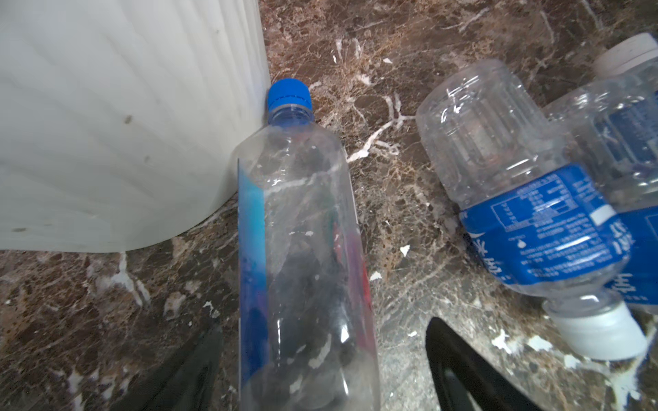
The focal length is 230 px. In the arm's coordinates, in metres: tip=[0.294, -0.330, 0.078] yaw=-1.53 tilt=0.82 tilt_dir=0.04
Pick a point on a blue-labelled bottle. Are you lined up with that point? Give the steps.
Blue-labelled bottle: at (553, 241)
Spot straight below the gripper: (319, 315)
Offset right in the image ≈ 0.113 m
Offset up in the image ≈ 0.034 m
Image right, in the arm's axes = (cos(yaw), sin(yaw)) = (cos(-1.53), sin(-1.53)) = (0.041, -0.999)
Image up, in the arm's axes = (-sin(yaw), cos(yaw)) = (0.999, 0.041)
Move = offset right × image right + offset up × image up = 0.113 × (0.041, -0.999) + 0.034 × (0.999, 0.041) = (0.039, -0.111) m
Goal = tip + move = (0.294, -0.330) + (0.039, -0.111) = (0.333, -0.441) m
Distance to move = √(0.039² + (-0.111)²) = 0.118 m
Lined up (within 0.02 m)? 0.118 ≥ 0.02, so no
